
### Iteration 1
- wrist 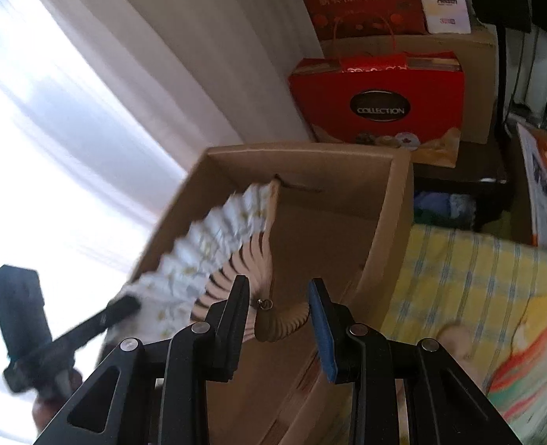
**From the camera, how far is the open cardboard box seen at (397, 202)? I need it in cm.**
13.8 cm

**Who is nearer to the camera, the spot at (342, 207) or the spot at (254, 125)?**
the spot at (342, 207)

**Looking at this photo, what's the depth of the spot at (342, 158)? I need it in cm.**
18.8 cm


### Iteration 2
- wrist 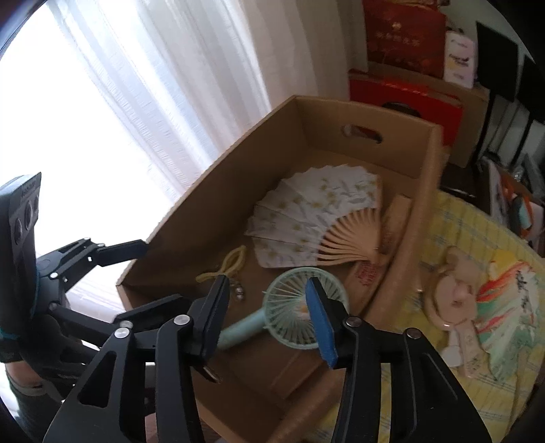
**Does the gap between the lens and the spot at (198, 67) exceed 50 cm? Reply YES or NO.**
NO


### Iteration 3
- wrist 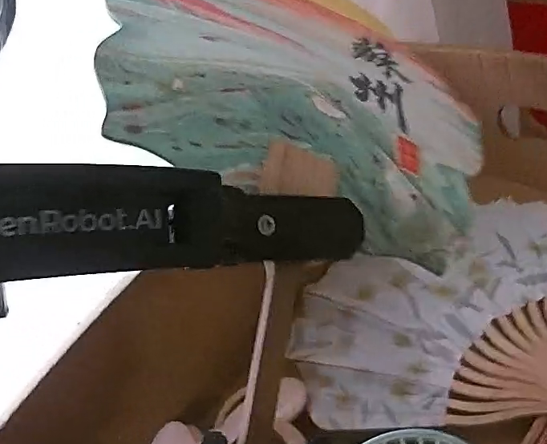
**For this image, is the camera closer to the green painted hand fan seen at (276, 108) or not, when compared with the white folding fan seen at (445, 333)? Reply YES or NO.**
YES

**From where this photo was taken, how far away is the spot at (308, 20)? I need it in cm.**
21.9 cm

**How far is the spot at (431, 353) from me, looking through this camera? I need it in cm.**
24.9 cm

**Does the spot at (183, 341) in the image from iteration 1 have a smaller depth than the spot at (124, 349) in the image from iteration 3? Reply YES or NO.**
YES

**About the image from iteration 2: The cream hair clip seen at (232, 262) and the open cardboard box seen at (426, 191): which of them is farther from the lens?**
the cream hair clip

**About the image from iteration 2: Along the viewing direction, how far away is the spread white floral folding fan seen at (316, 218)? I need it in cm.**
26.8 cm

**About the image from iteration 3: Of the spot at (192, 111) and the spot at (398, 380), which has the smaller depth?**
the spot at (192, 111)

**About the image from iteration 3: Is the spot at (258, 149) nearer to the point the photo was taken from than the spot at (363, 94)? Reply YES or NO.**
YES

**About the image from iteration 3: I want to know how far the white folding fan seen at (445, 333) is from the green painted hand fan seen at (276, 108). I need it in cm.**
15.6 cm

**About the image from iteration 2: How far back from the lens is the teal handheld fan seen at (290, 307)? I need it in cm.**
18.9 cm

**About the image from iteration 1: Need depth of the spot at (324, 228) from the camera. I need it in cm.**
27.8 cm

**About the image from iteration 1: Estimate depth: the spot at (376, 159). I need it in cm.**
16.8 cm

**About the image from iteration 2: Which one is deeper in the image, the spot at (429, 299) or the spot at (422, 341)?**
the spot at (429, 299)

